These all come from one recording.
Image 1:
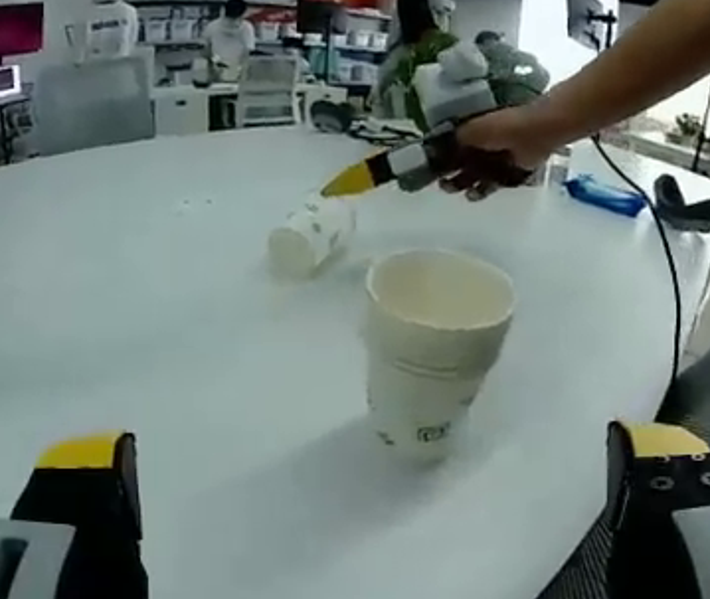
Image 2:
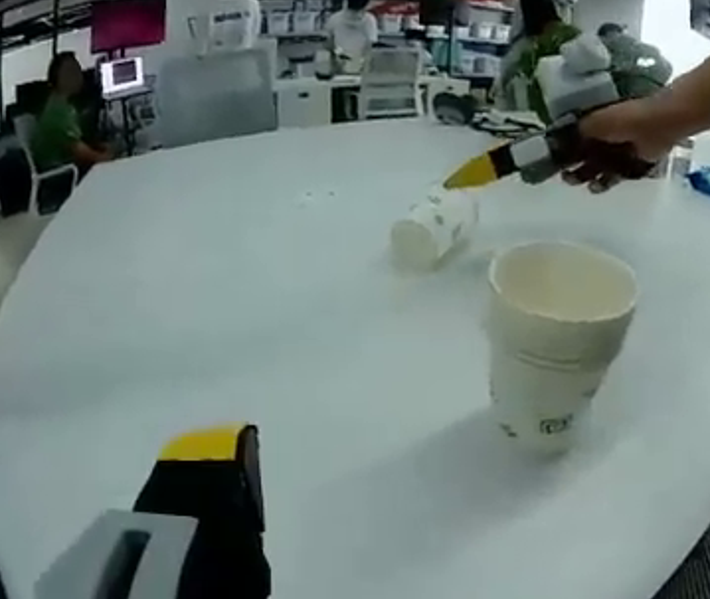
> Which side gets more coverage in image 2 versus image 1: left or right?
Left.
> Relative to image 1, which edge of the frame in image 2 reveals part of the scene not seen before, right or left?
Left.
